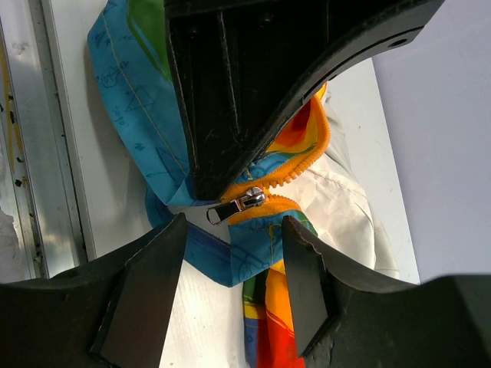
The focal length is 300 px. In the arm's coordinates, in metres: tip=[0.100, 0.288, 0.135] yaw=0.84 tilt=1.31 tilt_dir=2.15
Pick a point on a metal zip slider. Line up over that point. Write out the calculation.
Metal zip slider: at (255, 197)
Going straight down, the gripper lands at: (232, 222)
Error right in the picture ~ 0.002 m
Error up in the picture ~ 0.010 m
Picture right, in the arm's axes = (cos(yaw), sin(yaw)) = (cos(0.84), sin(0.84)) = (0.667, 0.745)
Picture up, in the arm's axes = (-sin(yaw), cos(yaw)) = (-0.745, 0.667)
Move = error right * picture right + error up * picture up = 0.002 * (0.667, 0.745) + 0.010 * (-0.745, 0.667) = (-0.006, 0.008) m
Goal = tip + move = (0.100, 0.288) + (-0.006, 0.008) = (0.094, 0.296) m
Distance to move = sqrt((-0.006)**2 + 0.008**2) = 0.010 m
Already lined up (within 0.02 m)? 0.010 < 0.02, so yes
